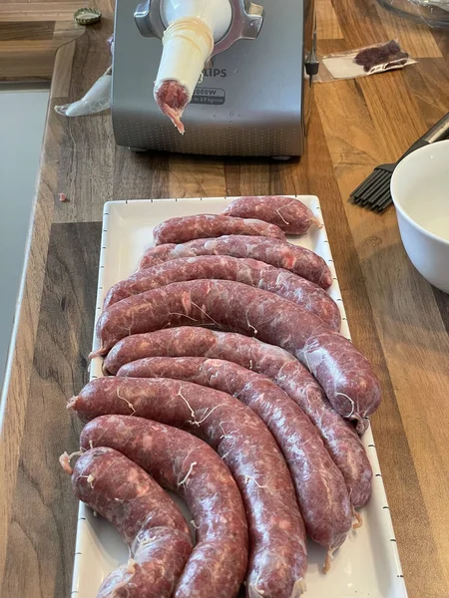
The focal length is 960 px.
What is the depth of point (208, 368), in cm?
59.5
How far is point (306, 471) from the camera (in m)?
0.541
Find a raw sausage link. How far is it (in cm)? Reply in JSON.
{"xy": [258, 322], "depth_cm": 62.0}
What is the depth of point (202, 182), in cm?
80.5
